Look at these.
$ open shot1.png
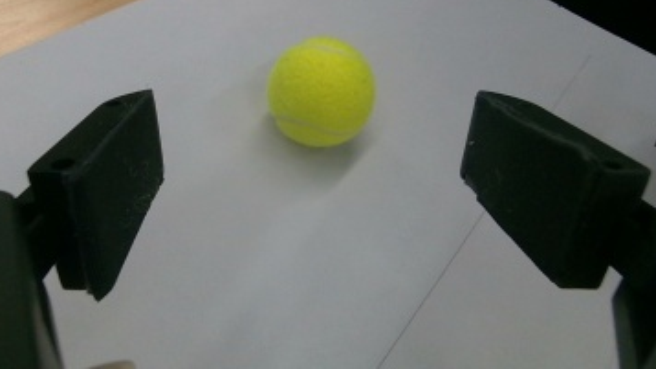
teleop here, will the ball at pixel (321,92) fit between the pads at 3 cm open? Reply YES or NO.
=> NO
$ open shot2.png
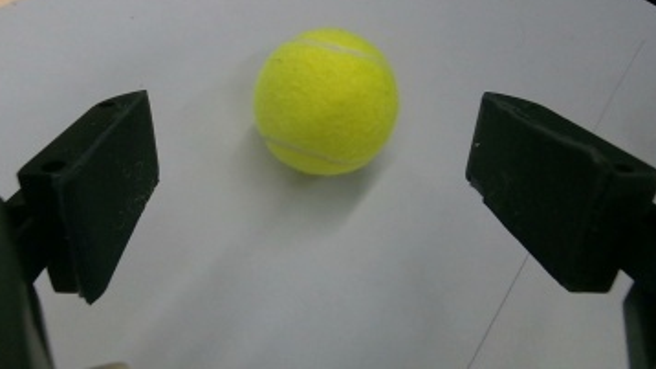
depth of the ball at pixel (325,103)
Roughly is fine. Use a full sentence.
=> Relative to the camera, the ball at pixel (325,103) sits at a depth of 16 cm.
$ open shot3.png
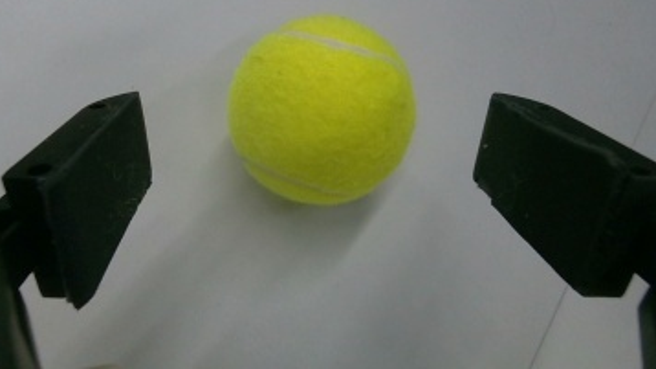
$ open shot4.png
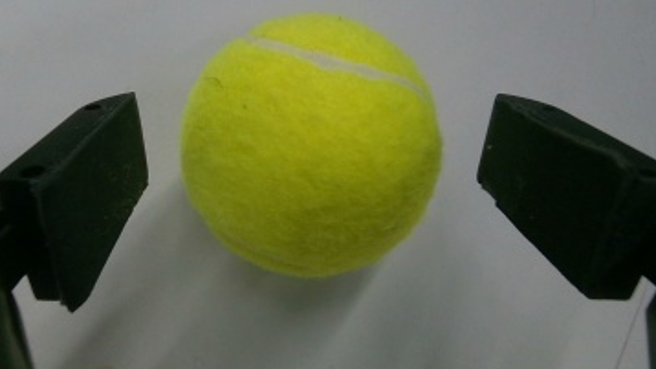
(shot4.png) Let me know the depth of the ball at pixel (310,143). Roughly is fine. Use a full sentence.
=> The distance from the camera to the ball at pixel (310,143) is 8 cm.
